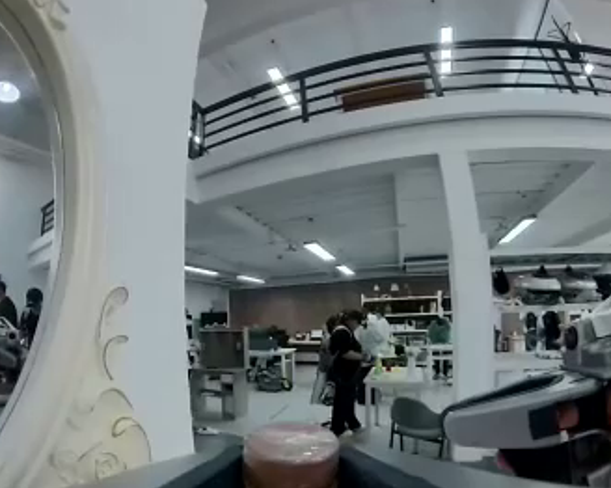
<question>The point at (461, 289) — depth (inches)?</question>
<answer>It's roughly 71.4 in from the lens.</answer>
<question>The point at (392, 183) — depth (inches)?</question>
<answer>It's roughly 114.3 in from the lens.</answer>
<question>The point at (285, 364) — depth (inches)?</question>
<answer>It's roughly 169.3 in from the lens.</answer>
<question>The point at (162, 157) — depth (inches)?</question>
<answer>It's roughly 18.4 in from the lens.</answer>
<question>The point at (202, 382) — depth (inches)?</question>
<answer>It's roughly 131.6 in from the lens.</answer>
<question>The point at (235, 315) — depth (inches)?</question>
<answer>It's roughly 196.0 in from the lens.</answer>
